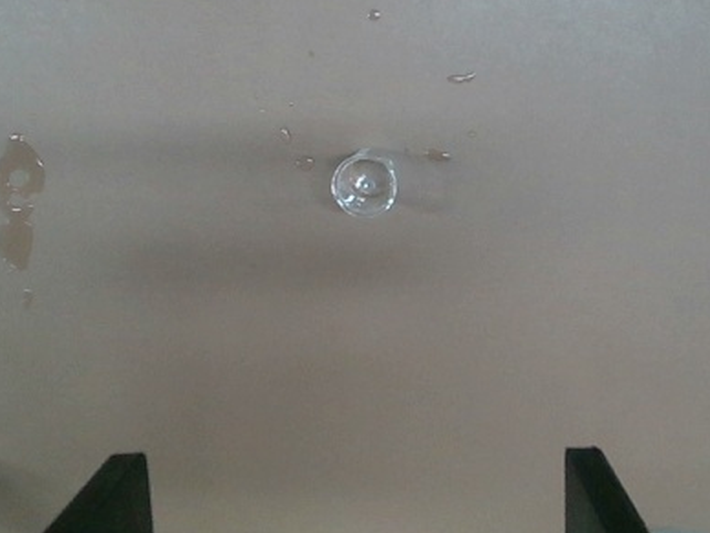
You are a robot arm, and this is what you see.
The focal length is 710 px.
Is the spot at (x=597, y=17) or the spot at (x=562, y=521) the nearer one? spot at (x=597, y=17)
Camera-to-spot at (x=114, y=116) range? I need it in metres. 0.624
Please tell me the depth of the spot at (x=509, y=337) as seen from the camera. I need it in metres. 0.639
